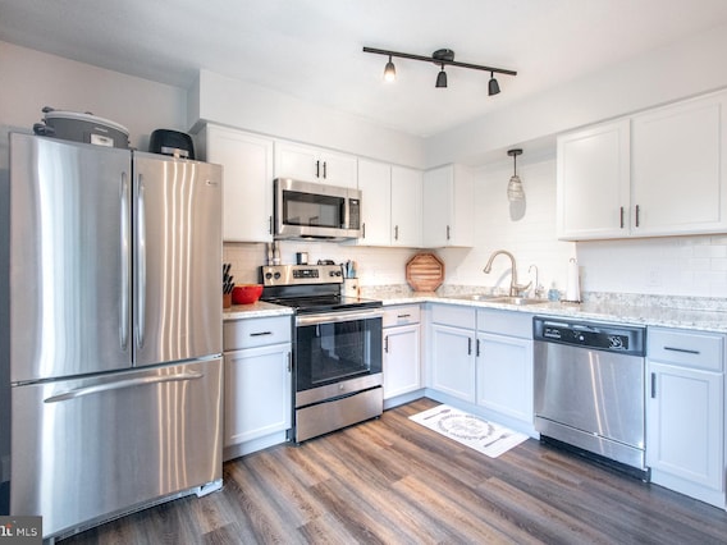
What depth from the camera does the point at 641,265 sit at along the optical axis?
2.68 meters

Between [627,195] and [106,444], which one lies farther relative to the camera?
[627,195]

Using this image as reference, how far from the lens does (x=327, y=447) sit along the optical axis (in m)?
2.58

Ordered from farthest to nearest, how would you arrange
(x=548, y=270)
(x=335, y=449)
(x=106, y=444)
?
1. (x=548, y=270)
2. (x=335, y=449)
3. (x=106, y=444)

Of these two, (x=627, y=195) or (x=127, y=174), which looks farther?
(x=627, y=195)

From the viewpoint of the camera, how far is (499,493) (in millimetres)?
2045

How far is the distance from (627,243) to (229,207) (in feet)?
9.61

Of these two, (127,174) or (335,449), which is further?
(335,449)

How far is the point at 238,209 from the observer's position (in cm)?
274

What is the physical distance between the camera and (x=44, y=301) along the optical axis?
163 cm

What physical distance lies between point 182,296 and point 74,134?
3.25ft

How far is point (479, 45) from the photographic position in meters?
2.23

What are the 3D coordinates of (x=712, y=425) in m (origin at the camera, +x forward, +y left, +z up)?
(1.88, -1.77, -0.77)

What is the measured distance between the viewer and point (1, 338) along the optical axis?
7.20ft

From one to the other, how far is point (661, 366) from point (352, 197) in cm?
243

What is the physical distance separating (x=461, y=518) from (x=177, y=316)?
69.7 inches

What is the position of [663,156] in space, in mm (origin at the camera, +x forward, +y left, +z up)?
(2330, -1878, 725)

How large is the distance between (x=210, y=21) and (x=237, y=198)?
1091 millimetres

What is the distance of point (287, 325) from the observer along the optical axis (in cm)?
256

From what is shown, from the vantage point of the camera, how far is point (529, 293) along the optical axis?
3338mm

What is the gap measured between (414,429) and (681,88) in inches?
111

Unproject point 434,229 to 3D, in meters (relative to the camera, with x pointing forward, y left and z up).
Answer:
(3.87, -0.74, 0.45)

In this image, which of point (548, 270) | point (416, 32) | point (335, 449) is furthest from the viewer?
point (548, 270)
